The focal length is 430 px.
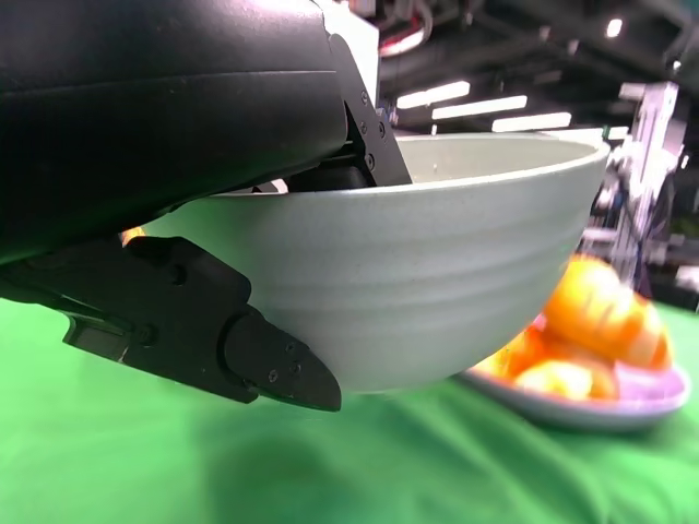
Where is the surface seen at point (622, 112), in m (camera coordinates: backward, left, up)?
(-4.838, -3.055, 1.722)

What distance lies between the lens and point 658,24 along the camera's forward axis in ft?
13.22

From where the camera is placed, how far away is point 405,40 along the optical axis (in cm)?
467.6

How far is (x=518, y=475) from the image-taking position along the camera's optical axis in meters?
0.22

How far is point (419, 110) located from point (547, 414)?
549.5cm

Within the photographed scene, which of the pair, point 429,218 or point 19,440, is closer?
point 429,218

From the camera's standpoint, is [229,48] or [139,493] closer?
[229,48]

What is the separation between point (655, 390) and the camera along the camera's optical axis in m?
0.28

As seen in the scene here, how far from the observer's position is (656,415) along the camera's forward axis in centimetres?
26.0

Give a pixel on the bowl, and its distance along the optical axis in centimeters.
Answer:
(436, 284), 12.5 centimeters

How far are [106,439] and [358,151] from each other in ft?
0.62

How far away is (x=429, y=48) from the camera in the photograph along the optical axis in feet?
15.44

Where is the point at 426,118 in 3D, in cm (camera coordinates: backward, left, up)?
(-534.8, -88.0, 181.4)

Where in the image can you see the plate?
(613, 399)

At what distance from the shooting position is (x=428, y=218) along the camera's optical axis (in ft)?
0.36

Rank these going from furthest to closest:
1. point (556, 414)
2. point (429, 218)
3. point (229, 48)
1. point (556, 414)
2. point (429, 218)
3. point (229, 48)

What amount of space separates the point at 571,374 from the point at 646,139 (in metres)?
2.52

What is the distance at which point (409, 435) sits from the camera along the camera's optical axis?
24.4 cm

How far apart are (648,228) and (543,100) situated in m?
3.20
